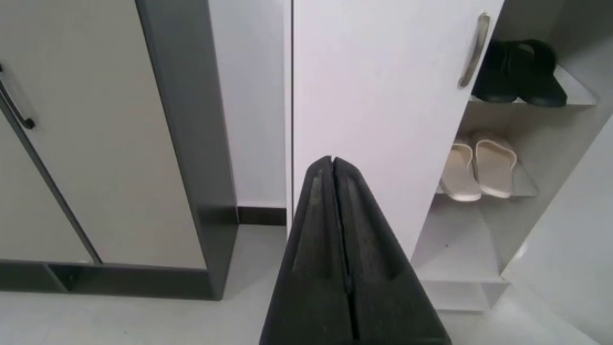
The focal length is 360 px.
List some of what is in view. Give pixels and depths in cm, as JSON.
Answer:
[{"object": "open door", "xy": [603, 236], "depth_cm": 63.2}]

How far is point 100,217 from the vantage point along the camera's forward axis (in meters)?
0.709

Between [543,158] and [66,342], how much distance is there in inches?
43.88

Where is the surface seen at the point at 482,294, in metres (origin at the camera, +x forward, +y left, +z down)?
(0.923, -0.444, 0.309)

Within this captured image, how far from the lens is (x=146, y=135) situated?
56.6 cm

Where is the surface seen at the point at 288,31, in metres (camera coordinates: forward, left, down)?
(0.446, 0.022, -0.168)

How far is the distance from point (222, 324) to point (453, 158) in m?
0.657

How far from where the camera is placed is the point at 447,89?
49.6cm

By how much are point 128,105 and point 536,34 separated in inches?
29.86

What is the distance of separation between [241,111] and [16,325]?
75.6 cm

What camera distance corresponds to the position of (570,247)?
2.228ft

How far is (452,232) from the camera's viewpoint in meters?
0.914

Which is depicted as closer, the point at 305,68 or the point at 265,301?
the point at 305,68

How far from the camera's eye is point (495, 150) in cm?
79.1

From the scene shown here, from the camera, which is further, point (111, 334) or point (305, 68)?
point (111, 334)

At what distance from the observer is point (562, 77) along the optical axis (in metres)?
0.654

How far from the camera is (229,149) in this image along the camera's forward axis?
936mm

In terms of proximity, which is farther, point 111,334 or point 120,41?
point 111,334
